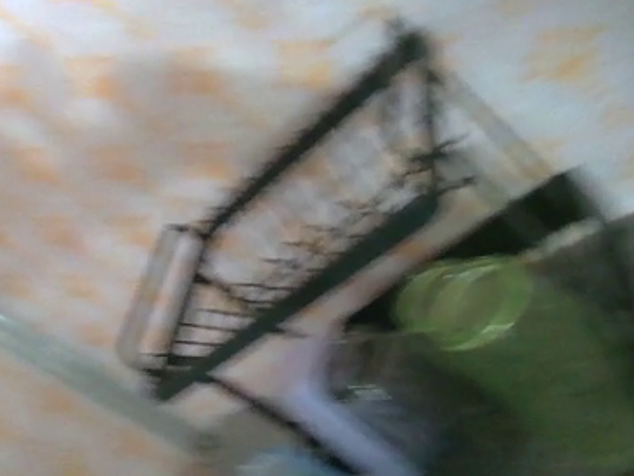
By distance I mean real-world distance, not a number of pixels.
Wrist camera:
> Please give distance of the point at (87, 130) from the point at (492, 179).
Somewhere around 37 centimeters.
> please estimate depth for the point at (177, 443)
Depth: 97 centimeters.
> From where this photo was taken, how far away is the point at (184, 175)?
64 centimeters, roughly.
